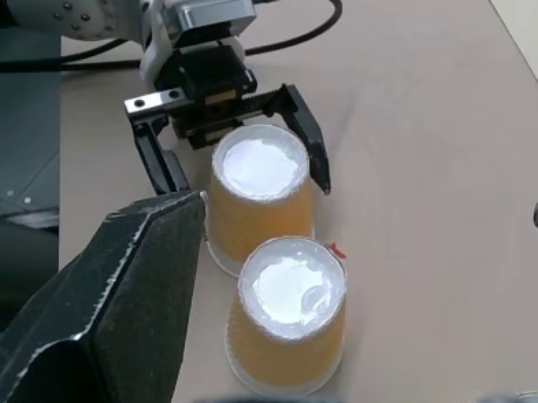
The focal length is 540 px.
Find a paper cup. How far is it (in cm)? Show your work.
Pixel: (285, 326)
Edges: (231, 315), (344, 319)
Size in pixels = sqrt((344 - 231)^2 + (319 - 315)^2) = 113 px
Real size: about 5.6 cm
Depth = focal length * real size / size in pixels = 540 * 5.6 / 113 = 26.8 cm
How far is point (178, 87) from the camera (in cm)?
31.6
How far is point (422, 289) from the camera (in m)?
0.354
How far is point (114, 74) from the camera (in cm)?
41.7
